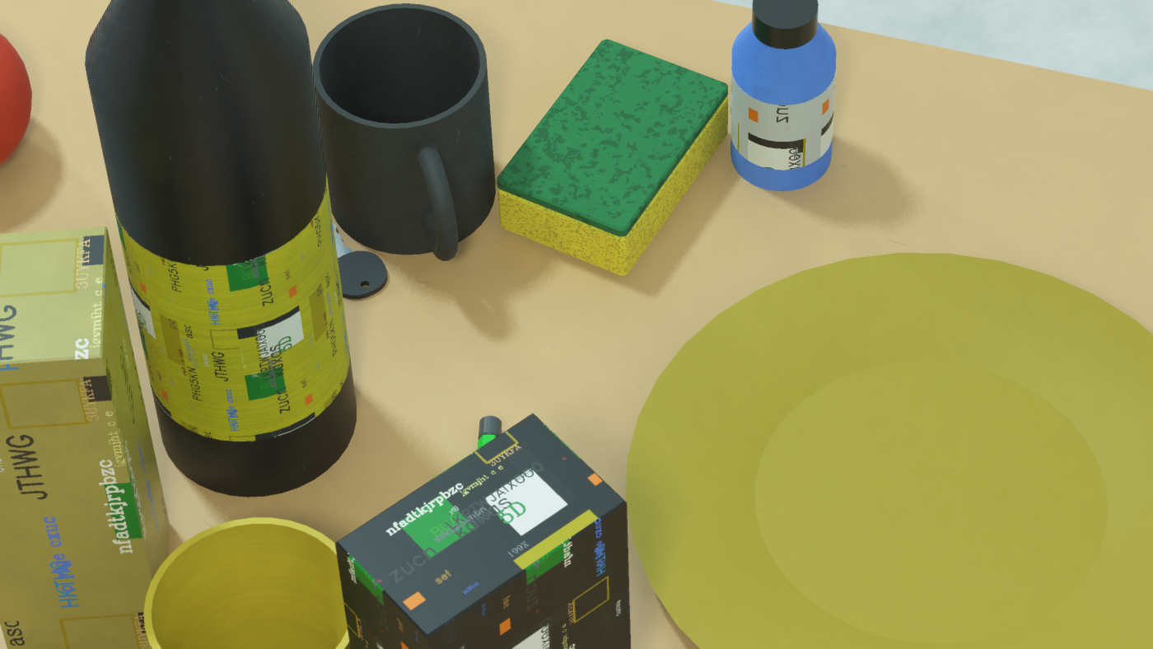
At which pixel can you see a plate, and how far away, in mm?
[903, 464], 1420 mm

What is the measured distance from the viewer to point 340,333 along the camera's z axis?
1.391 meters

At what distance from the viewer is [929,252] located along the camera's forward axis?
1.503 meters

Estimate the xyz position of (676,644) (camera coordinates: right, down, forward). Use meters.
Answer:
(0.042, 0.135, 1.368)

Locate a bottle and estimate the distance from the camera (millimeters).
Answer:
[782, 96], 1481 millimeters

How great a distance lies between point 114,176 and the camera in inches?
50.93

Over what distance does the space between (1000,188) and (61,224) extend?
0.442 metres

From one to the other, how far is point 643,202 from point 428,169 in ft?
0.343

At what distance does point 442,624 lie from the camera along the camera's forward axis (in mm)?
1184

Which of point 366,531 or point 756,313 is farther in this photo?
point 756,313

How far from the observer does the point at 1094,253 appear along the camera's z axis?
1500mm

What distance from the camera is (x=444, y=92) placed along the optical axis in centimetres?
153.2

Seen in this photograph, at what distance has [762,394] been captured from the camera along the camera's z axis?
4.731ft

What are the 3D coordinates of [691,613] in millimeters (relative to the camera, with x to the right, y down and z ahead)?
(48, 121, 1361)

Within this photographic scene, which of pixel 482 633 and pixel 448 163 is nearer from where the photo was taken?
pixel 482 633

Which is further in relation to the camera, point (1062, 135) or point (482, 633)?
point (1062, 135)

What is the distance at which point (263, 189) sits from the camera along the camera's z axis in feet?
4.201

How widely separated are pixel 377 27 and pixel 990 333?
1.032ft

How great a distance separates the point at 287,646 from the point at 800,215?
33.6 cm
